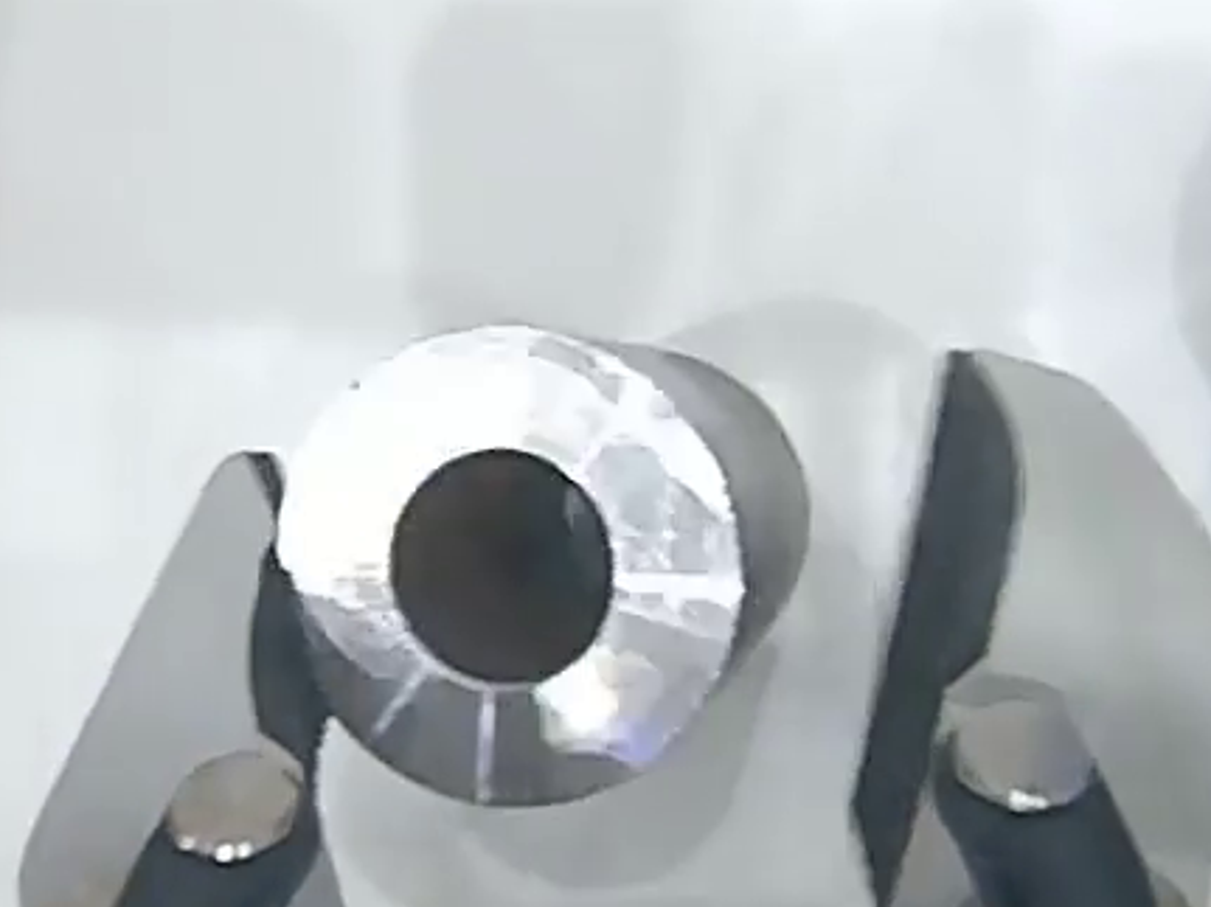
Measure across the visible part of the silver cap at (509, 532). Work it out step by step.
Real span ≈ 3.4 cm
Edges: (341, 399), (711, 692)
Span in pixels = √((711 - 341)² + (692 - 399)²) = 472 px
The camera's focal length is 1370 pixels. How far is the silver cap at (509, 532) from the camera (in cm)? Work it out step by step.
Distance = focal length × real span / span in pixels = 1370 × 3.4 / 472 = 9.9 cm
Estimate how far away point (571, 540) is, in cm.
9.7
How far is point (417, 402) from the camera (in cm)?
9.8
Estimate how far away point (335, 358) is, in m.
0.161
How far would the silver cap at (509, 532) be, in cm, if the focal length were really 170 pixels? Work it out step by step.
Distance = focal length × real span / span in pixels = 170 × 3.4 / 472 = 1.2 cm
